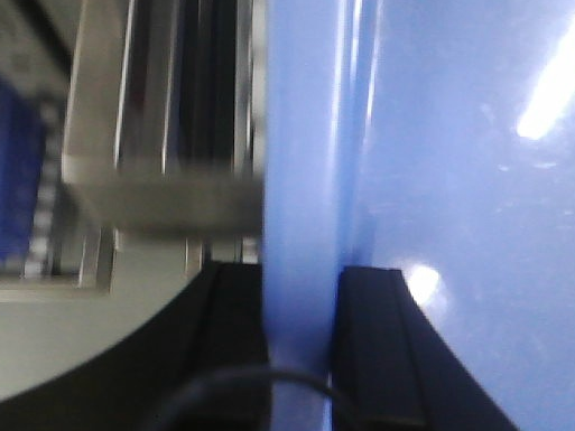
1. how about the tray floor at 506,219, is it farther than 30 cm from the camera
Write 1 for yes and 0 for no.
0
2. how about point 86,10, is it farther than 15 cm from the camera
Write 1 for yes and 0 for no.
1
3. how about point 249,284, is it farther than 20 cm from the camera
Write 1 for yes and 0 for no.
0
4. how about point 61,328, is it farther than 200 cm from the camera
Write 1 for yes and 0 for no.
0
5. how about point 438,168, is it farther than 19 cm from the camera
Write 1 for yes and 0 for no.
0
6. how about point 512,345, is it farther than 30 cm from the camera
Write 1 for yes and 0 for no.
0
